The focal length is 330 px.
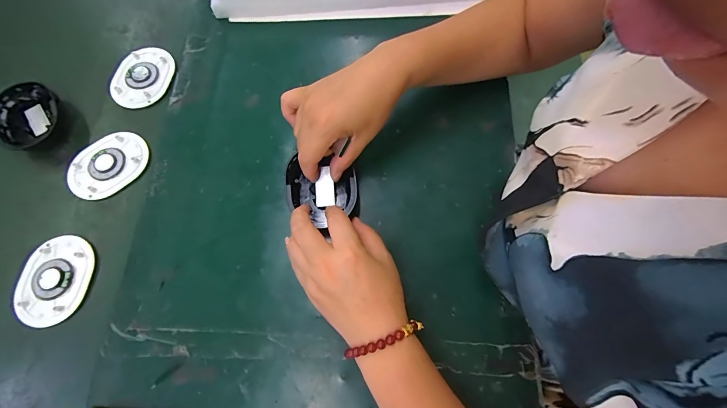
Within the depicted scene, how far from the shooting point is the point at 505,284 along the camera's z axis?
30.5 centimetres

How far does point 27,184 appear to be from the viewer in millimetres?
376

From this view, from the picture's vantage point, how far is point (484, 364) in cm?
30.9

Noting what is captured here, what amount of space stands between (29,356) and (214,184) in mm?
235

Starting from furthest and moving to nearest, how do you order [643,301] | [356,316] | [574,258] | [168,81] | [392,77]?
[168,81] > [392,77] > [356,316] > [574,258] > [643,301]

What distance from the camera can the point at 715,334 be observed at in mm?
140

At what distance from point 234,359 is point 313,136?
0.221m

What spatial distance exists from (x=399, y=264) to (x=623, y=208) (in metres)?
0.196

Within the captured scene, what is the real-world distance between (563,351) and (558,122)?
0.151 m

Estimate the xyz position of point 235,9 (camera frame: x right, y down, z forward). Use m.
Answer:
(-0.167, -0.253, 0.434)

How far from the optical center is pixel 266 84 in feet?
1.355

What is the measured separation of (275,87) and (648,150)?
374 mm

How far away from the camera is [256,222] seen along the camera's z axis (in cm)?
35.6

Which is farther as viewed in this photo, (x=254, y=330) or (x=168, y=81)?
(x=168, y=81)

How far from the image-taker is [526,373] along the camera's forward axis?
306 millimetres

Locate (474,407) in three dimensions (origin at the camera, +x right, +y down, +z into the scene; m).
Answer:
(0.098, 0.180, 0.295)

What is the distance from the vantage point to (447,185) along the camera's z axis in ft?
1.209

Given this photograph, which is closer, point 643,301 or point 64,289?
point 643,301

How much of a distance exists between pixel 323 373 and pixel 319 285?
0.093 m

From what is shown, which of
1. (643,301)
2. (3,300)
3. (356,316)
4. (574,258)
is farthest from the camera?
(3,300)

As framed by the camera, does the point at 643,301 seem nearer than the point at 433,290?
Yes

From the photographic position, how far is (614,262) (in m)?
0.182

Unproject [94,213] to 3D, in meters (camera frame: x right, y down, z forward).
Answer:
(-0.294, 0.010, 0.365)
